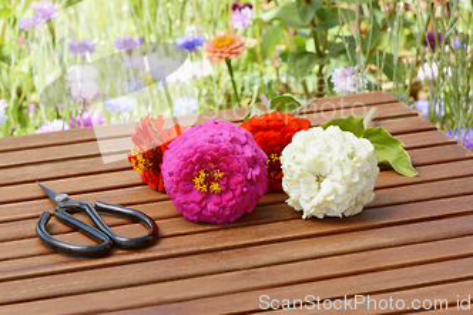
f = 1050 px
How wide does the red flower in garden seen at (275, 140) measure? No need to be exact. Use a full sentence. The width across the red flower in garden seen at (275, 140) works out to 64 millimeters.
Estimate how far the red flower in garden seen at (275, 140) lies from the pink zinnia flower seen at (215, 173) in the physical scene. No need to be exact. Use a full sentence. From the pink zinnia flower seen at (215, 173) to the red flower in garden seen at (275, 140) it is 76 millimeters.
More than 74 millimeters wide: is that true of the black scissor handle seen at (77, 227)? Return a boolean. False
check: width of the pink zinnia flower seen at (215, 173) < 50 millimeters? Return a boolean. False
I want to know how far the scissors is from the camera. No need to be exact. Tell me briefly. From the lens, the scissors are about 792 millimeters away.
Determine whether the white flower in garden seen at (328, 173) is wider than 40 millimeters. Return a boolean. True
